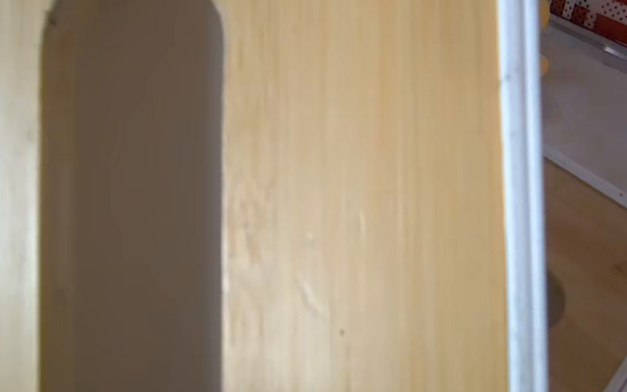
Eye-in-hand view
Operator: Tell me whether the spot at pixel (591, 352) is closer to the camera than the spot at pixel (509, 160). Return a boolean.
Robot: false
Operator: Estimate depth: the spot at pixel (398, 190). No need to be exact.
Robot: 8 cm
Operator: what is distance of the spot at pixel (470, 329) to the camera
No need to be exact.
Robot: 7 cm
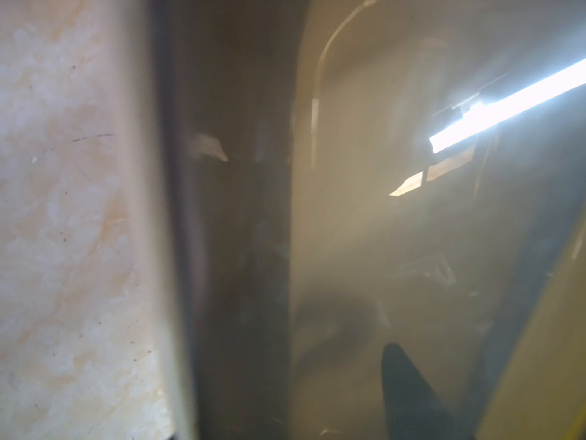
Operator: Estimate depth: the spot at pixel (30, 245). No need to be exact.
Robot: 29 cm
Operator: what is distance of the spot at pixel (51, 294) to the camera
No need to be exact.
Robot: 28 cm
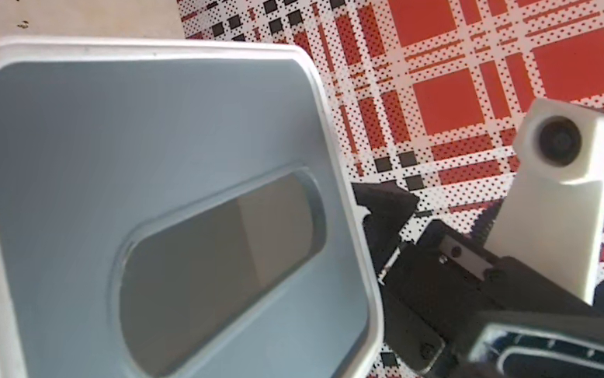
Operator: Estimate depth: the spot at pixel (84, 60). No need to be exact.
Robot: 11 cm
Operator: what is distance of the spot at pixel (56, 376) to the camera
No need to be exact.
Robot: 9 cm
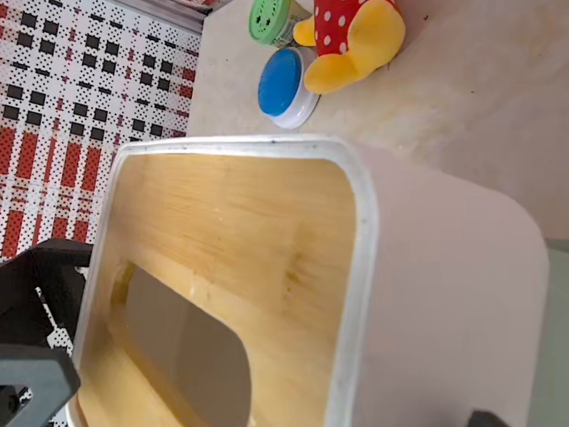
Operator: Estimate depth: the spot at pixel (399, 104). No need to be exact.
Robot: 43 cm
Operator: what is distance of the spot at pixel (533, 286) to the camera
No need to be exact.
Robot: 11 cm
